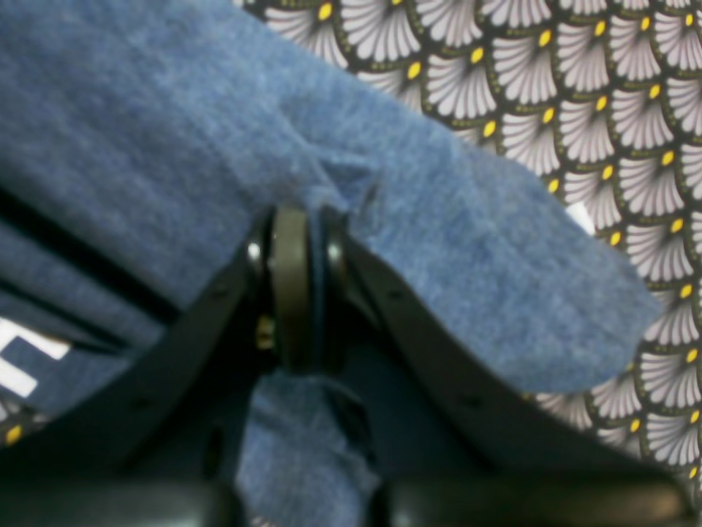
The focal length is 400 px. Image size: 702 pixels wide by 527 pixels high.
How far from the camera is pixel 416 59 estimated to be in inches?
5.89

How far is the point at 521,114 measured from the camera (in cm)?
16.3

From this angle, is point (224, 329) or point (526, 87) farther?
point (526, 87)

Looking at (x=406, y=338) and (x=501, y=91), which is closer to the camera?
(x=406, y=338)

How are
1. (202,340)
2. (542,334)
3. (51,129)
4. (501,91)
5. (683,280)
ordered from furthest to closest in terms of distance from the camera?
(683,280) → (501,91) → (542,334) → (51,129) → (202,340)

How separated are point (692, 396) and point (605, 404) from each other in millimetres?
47

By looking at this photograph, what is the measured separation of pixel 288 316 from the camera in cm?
9.2

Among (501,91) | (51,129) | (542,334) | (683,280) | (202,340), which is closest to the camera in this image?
(202,340)

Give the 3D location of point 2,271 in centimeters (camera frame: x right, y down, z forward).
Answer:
(-9.6, 0.2, 10.1)

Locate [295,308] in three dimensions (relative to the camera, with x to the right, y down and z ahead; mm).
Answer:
(-13, 10, 92)

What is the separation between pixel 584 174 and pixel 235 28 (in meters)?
0.146

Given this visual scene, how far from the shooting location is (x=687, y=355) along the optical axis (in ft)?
0.653

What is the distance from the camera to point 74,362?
0.377 ft

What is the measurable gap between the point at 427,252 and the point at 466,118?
2.43 inches

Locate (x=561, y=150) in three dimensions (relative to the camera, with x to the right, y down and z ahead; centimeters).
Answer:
(8.4, -4.5, 17.0)

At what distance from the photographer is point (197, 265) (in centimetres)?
11.2

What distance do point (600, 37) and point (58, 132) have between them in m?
0.200

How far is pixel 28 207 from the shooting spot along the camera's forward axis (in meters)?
0.101

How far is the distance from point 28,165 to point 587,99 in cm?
19.9

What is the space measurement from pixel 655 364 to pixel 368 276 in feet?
0.576

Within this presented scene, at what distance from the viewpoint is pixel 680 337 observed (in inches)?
7.75

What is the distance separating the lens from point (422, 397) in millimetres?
63

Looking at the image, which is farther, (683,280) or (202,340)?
(683,280)
